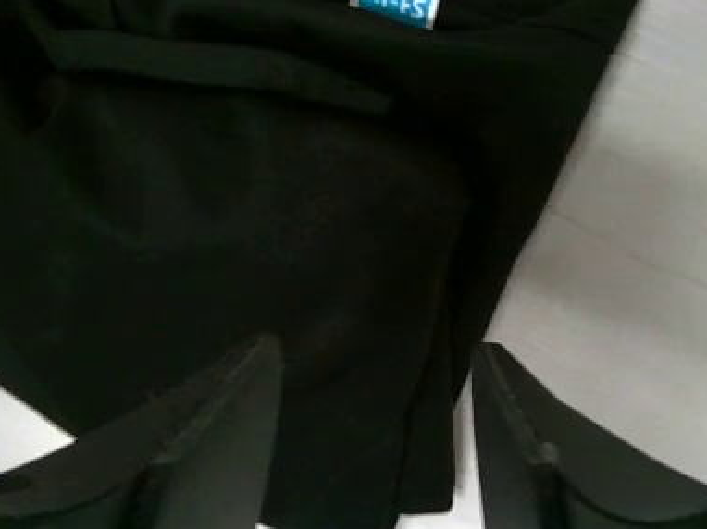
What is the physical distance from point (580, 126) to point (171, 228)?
0.115 metres

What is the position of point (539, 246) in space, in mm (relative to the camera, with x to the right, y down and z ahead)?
(52, -5, 201)

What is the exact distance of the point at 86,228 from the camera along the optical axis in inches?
8.76

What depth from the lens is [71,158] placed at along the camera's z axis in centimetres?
21.6

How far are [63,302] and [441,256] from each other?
0.128 metres

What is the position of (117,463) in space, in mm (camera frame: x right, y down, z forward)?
(-26, 22, 83)

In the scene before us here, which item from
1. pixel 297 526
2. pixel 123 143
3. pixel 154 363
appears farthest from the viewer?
pixel 297 526

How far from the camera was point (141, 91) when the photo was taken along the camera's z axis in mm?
207

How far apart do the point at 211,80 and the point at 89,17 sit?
0.040 m

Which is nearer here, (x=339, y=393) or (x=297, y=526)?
(x=339, y=393)

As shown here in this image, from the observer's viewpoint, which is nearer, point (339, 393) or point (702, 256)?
point (702, 256)

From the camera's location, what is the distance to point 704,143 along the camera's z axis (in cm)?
16.6

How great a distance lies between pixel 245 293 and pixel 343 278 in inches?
1.25

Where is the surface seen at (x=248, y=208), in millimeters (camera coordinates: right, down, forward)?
(-28, -15, 200)

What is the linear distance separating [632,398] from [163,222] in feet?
0.480

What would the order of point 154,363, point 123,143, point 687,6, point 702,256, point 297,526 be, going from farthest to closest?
point 297,526 → point 154,363 → point 123,143 → point 702,256 → point 687,6

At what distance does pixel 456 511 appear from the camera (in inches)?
10.82

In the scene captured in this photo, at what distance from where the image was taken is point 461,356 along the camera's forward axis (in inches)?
8.94

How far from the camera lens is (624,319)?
0.652 ft

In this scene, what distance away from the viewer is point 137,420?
0.099 meters

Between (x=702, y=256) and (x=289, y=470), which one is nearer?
(x=702, y=256)

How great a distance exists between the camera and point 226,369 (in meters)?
0.123

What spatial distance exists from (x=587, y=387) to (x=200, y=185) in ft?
0.421
